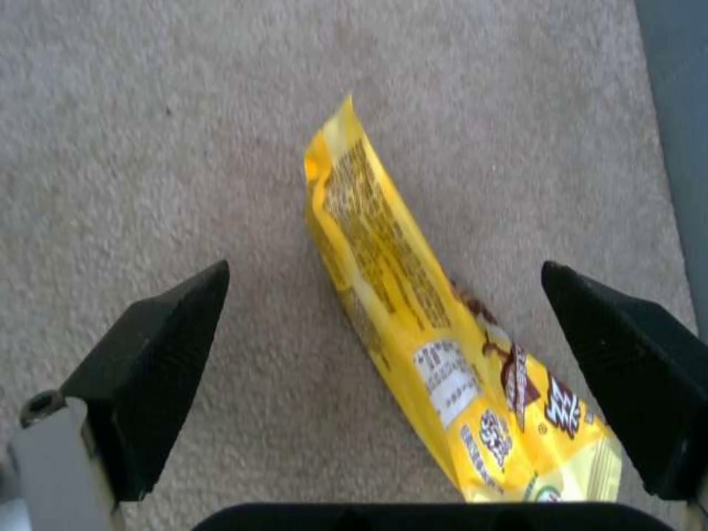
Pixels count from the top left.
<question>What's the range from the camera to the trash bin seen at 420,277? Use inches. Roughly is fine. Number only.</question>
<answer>No trash bin visible</answer>
<question>Where in the image do you see a yellow snack packet, and how far from the camera (in inches)?</question>
<answer>413,324, 6 in</answer>
